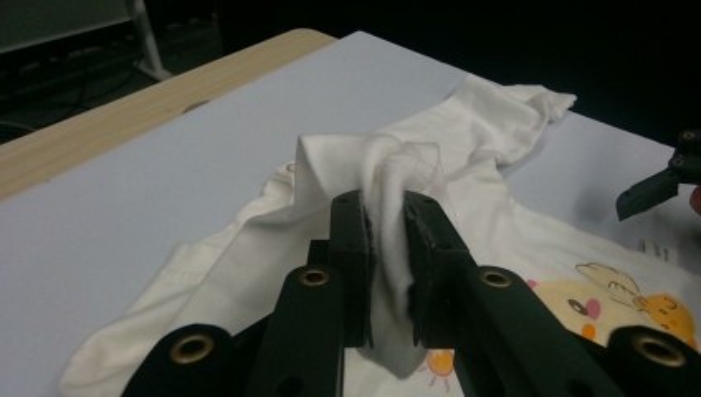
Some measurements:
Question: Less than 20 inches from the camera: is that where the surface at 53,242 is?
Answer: Yes

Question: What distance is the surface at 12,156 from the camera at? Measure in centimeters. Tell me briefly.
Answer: The estimated depth of the surface at 12,156 from the camera is 29.8 centimeters.

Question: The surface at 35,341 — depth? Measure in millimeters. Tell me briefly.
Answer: Seen from the camera, the surface at 35,341 lies at a depth of 181 millimeters.

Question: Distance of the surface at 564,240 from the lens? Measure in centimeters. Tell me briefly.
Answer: Along the camera's viewing axis, the surface at 564,240 is 25.9 centimeters out.

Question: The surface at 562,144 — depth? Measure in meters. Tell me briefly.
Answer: Measured from the camera, the surface at 562,144 is 0.350 meters away.

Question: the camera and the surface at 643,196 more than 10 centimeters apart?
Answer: Yes

